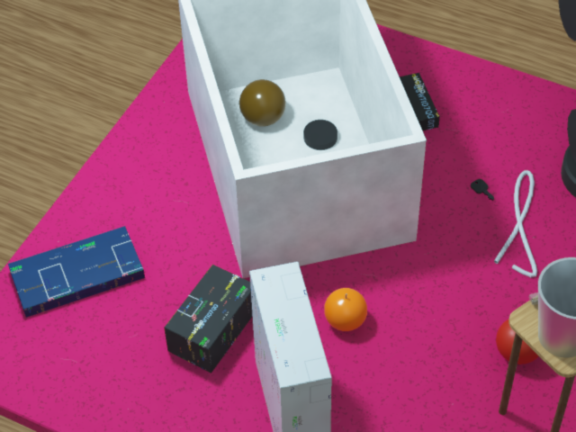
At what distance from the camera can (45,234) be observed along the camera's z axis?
1.96 metres

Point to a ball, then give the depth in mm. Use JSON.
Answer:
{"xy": [262, 103], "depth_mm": 2031}

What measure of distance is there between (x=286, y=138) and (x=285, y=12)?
193 millimetres

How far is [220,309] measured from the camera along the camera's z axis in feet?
5.92

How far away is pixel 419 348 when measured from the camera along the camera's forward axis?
1830 mm

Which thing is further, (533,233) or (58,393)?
(533,233)

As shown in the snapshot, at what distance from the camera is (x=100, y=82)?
129.10 inches

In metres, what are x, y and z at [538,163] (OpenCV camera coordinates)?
(0.382, -0.080, 2.034)

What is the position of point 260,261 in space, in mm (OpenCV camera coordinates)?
(-39, 64, 1888)

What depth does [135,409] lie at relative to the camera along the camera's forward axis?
5.833 ft

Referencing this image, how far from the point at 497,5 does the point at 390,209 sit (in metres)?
1.69

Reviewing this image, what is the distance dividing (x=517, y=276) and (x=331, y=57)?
48.9 cm

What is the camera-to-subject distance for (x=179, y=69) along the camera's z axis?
7.119 ft

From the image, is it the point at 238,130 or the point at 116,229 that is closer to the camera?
the point at 116,229

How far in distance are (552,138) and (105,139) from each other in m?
0.69

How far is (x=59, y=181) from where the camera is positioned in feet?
10.12

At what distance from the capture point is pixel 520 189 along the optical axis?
2.00m

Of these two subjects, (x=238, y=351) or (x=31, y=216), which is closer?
(x=238, y=351)
